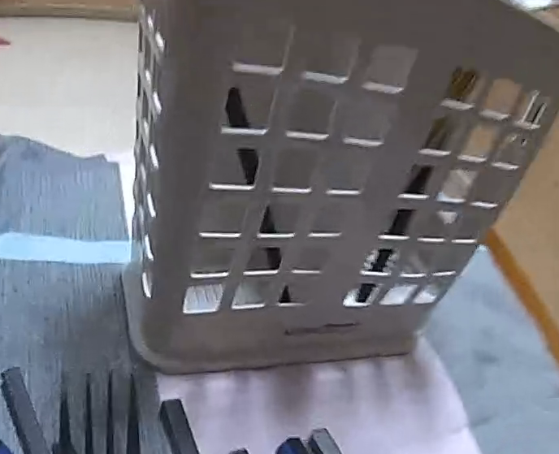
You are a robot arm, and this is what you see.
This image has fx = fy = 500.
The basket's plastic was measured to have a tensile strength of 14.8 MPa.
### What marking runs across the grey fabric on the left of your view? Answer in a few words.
A light blue stripe.

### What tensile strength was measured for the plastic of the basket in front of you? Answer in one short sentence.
The basket's plastic has a measured tensile strength of 14.8 MPa.

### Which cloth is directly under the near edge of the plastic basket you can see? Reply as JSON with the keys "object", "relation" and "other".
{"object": "pale pink cloth", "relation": "under", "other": "plastic basket"}

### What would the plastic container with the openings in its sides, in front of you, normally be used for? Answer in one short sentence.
It is normally used for holding and storing small items.

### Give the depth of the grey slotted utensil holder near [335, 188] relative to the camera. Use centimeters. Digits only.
15.0

